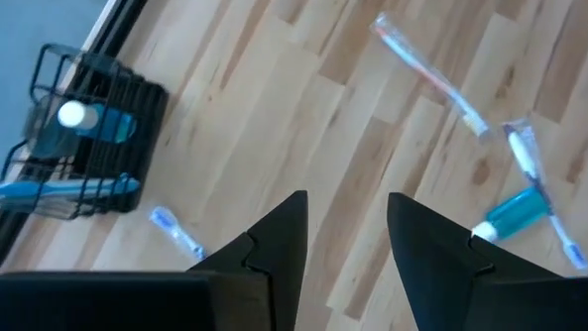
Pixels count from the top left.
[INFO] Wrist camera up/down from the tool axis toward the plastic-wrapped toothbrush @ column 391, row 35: up
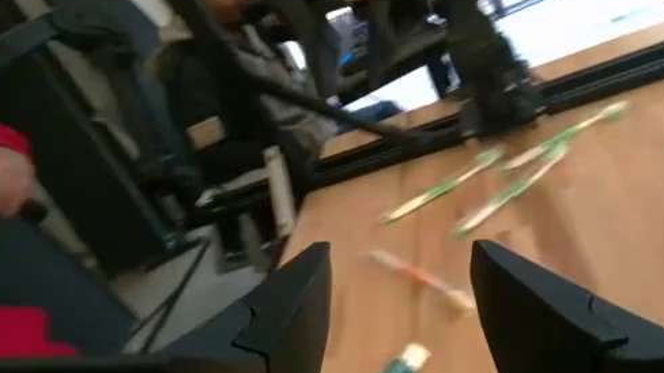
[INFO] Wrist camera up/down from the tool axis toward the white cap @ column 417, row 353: down
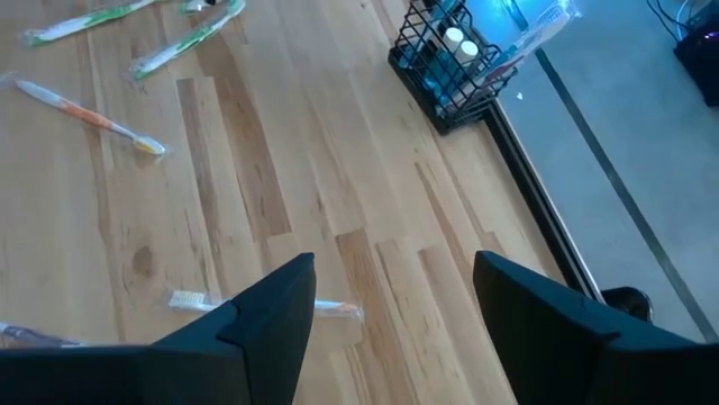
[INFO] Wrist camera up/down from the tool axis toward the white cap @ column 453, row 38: up
